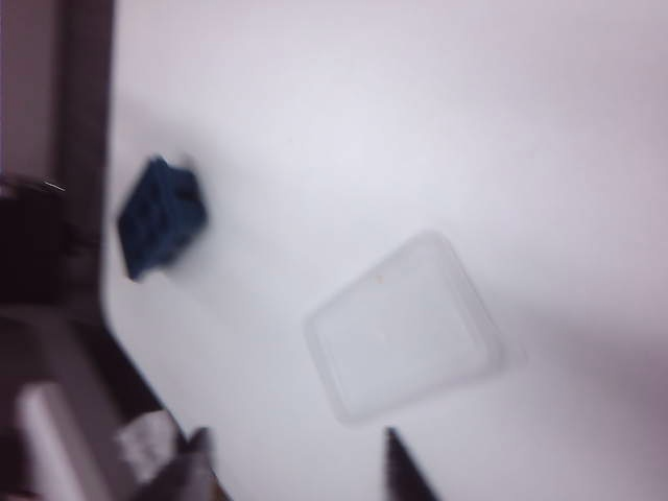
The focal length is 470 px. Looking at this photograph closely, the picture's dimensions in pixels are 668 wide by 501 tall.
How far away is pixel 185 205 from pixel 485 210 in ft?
0.787

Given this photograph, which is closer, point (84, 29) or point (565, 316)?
point (565, 316)

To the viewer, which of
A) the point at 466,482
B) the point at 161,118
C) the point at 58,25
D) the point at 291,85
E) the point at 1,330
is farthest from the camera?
the point at 58,25

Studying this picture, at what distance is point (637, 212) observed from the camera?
0.161m

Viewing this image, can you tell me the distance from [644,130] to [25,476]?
24.78 inches

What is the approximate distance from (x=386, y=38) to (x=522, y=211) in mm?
110

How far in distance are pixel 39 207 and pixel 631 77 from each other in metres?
2.109

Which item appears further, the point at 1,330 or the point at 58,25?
the point at 58,25

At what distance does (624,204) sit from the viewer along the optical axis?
6.44 inches

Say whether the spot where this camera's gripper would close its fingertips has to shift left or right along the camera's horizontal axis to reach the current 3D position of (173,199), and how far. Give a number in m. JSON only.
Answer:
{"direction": "left", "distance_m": 0.114}

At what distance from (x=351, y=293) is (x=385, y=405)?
0.061 meters

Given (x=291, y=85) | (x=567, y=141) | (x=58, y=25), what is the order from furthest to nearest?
(x=58, y=25)
(x=291, y=85)
(x=567, y=141)

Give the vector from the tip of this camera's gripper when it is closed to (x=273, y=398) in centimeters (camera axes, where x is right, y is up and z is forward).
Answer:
(-3.6, -6.4, 22.6)

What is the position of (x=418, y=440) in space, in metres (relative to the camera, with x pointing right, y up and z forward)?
(0.038, -0.095, 0.235)

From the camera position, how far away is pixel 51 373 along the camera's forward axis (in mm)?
2081

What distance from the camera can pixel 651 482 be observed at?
0.536 feet

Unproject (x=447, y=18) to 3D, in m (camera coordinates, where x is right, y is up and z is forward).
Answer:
(0.047, 0.101, 0.208)

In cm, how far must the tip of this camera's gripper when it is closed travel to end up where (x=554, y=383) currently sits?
12.9

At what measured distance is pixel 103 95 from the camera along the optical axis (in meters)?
2.497

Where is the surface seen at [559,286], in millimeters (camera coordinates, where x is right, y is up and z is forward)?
(83, -14, 181)

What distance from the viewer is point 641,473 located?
166 millimetres

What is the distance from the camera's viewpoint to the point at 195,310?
397 millimetres

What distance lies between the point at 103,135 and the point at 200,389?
8.244ft

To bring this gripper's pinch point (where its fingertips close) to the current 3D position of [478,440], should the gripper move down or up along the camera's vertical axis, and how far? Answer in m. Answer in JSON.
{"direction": "down", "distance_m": 0.048}

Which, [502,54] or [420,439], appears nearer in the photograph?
[502,54]

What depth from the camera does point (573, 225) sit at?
0.577 feet

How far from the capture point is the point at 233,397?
36.2cm
